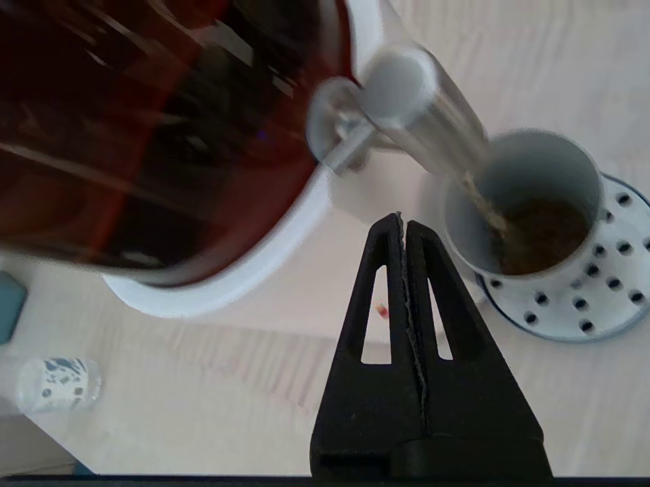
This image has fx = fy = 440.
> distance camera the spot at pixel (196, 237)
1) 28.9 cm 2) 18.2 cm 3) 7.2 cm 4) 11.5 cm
2
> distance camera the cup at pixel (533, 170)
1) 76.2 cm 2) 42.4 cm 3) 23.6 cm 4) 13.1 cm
3
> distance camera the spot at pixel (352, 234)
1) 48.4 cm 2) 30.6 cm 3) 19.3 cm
3
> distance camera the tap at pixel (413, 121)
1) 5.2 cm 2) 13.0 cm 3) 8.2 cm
2
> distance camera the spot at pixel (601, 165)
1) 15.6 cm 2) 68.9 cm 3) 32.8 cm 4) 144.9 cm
3
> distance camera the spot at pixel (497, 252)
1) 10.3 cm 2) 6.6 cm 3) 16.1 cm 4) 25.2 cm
4
